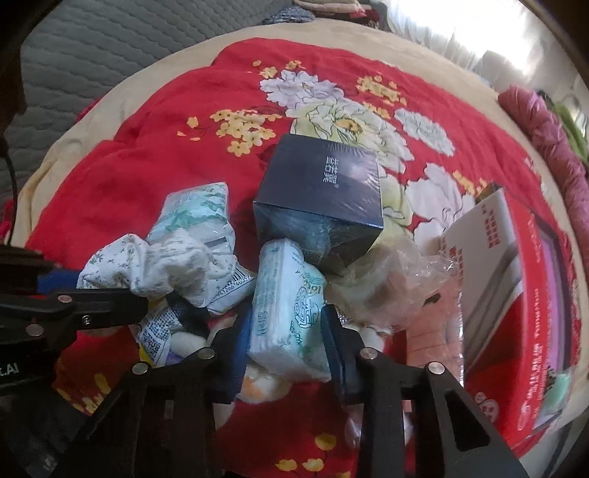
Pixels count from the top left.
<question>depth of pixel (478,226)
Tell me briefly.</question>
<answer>Maybe 0.13 metres.</answer>
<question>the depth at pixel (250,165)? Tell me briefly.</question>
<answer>About 0.21 metres from the camera.</answer>
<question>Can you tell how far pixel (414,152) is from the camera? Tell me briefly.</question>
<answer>About 0.24 metres.</answer>
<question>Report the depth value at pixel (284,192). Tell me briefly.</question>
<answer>The camera is 0.12 metres from pixel (284,192).</answer>
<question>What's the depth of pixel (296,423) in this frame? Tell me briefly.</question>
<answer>0.12 metres.</answer>
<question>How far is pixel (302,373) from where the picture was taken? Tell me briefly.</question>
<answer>Roughly 0.11 metres.</answer>
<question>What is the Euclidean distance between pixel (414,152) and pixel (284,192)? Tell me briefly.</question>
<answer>It's about 0.22 metres.</answer>
